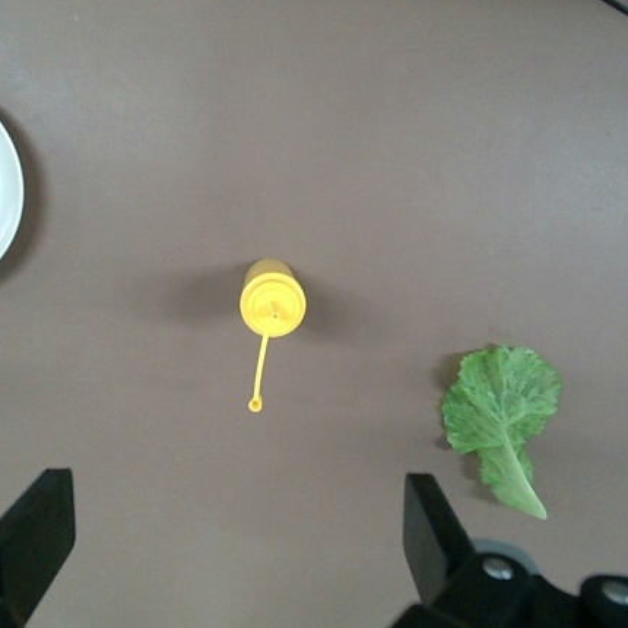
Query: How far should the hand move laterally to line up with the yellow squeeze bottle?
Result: Right: 0.006 m
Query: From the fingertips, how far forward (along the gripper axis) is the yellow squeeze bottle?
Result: 0.239 m
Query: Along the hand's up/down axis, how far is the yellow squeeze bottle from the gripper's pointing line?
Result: Up: 0.020 m
